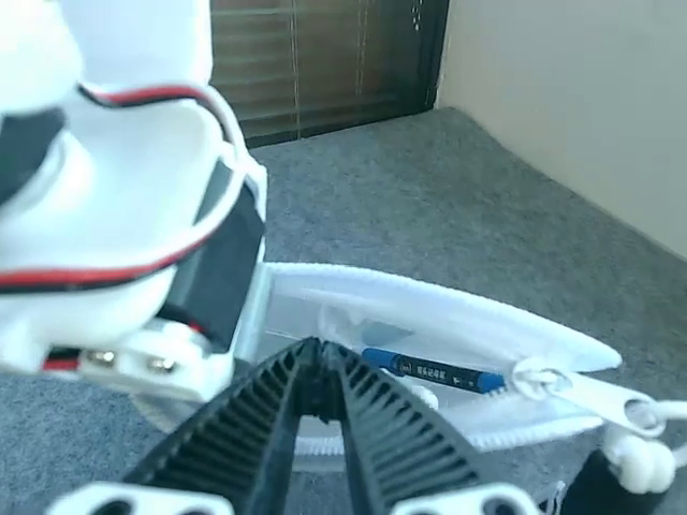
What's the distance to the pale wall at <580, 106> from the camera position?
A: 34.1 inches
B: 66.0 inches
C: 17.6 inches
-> C
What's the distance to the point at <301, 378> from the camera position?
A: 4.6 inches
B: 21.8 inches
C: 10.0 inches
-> A
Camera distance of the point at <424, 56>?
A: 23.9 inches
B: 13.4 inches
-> A
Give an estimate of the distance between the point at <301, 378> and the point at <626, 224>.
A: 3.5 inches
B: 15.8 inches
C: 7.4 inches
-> B
